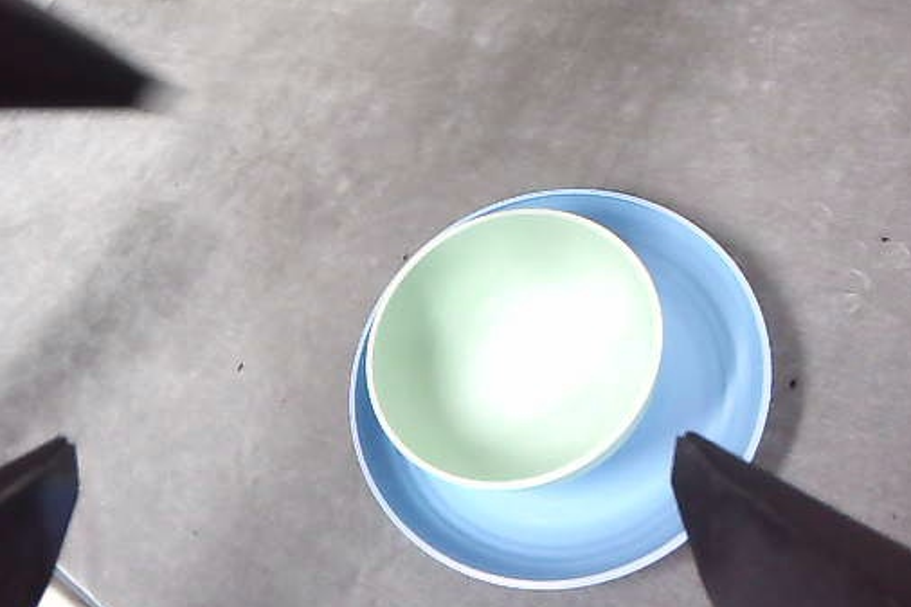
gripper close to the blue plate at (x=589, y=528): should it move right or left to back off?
left
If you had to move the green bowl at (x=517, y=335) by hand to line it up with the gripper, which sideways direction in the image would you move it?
left
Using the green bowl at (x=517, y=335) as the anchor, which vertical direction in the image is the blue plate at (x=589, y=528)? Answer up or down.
down
